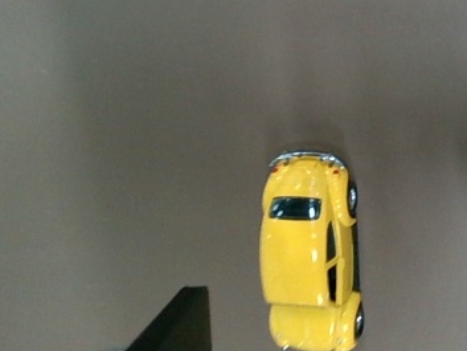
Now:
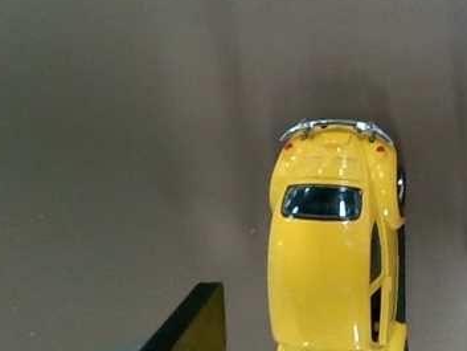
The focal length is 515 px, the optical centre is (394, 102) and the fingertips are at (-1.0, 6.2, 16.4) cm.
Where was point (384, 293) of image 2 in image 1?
[339, 269]
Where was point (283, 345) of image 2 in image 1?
[274, 306]
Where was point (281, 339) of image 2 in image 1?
[271, 302]
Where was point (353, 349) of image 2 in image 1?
[318, 307]
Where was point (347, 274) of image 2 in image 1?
[312, 258]
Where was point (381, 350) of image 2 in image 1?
[339, 308]
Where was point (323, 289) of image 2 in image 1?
[297, 267]
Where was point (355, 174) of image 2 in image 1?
[317, 189]
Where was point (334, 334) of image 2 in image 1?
[305, 297]
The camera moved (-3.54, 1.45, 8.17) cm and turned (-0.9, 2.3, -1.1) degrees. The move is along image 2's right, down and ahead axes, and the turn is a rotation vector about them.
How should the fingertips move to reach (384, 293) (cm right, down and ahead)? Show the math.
In image 1: (339, 269)
Lens distortion: small
Without the rotation = (339, 269) rotated by (0.9, -2.3, 1.1) degrees = (315, 260)
Parallax in x = 315 - 384 = -69 px
Pixels from centre = 315 - 394 = -79 px
Depth = (focal length · move right - pixels from centre · move ahead) / parallax = (515 · (-3.54) - (-79) · 8.17) / (-69) = (-1823.1 - (-645.43)) / (-69) = -1177.67 / (-69) = 17.1 cm
Right of the camera = (x - centre x) · depth / focal length = (384 - 394) · 17.1 / 515 = -0.3 cm
Down from the camera = (y - centre y) · depth / focal length = (293 - 102) · 17.1 / 515 = 6.3 cm
Offset = (right, down, depth) - fingertips = (-0.3, 6.3, 17.1) - (-1.0, 6.2, 16.4) = (0.7, 0.1, 0.7) cm
If I closed now, would that point be between the fingertips? maybe
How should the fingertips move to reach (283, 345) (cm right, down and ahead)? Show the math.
In image 1: (274, 306)
Lens distortion: small
Without the rotation = (274, 306) rotated by (0.9, -2.3, 1.1) degrees = (249, 296)
Parallax in y = 296 - 345 = -49 px
Pixels from centre = 296 - 102 = 194 px
Depth = (focal length · move down - pixels from centre · move ahead) / parallax = (515 · 1.45 - 194 · 8.17) / (-49) = (746.75 - 1584.98) / (-49) = -838.23 / (-49) = 17.1 cm
Right of the camera = (x - centre x) · depth / focal length = (283 - 394) · 17.1 / 515 = -3.7 cm
Down from the camera = (y - centre y) · depth / focal length = (345 - 102) · 17.1 / 515 = 8.1 cm
Offset = (right, down, depth) - fingertips = (-3.7, 8.1, 17.1) - (-1.0, 6.2, 16.4) = (-2.7, 1.9, 0.7) cm
If I closed now, would that point be between the fingertips? no
